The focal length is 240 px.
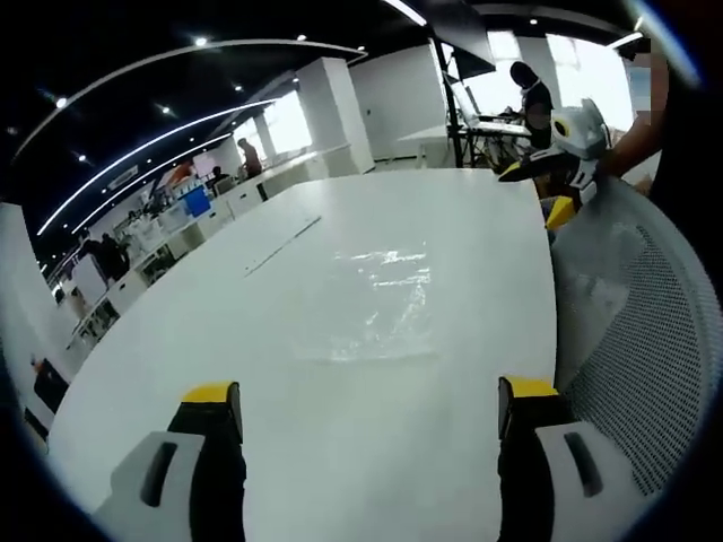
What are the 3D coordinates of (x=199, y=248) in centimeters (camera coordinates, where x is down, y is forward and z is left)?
(-10.0, 86.3, 74.3)

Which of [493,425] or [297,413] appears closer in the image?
[493,425]

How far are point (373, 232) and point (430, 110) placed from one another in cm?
443.4

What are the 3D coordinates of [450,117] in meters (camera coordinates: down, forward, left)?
(-0.680, 0.855, -0.365)

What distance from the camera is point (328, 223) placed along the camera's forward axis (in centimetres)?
63.2

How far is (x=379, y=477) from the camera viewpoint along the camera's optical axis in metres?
0.15

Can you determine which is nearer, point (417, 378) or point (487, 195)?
point (417, 378)

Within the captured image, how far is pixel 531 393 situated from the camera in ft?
0.24

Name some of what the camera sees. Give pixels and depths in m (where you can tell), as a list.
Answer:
- white tabletop (226, 339): 0.343 m
- clear plastic zip bag (377, 305)

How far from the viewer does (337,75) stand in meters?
3.24

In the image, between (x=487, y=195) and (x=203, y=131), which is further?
(x=203, y=131)

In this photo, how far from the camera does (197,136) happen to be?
4.25 m

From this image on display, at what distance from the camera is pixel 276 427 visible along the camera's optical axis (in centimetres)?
20.6

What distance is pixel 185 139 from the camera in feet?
12.97

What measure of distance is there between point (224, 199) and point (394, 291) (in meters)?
2.35

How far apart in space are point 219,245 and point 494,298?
2.943 ft

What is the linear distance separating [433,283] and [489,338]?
0.402 feet

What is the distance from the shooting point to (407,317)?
0.976ft
